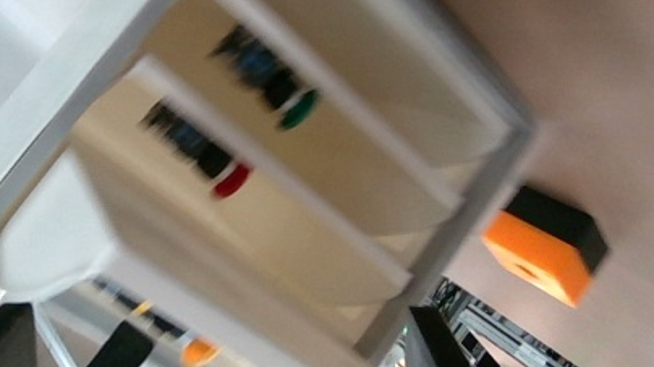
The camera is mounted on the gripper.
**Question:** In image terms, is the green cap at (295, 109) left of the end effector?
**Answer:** no

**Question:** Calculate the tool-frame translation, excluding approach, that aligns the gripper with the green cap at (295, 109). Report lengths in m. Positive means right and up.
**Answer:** (0.04, 0.03)

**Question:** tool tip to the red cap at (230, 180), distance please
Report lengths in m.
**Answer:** 0.26

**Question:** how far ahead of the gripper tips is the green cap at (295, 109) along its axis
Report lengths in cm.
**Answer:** 28

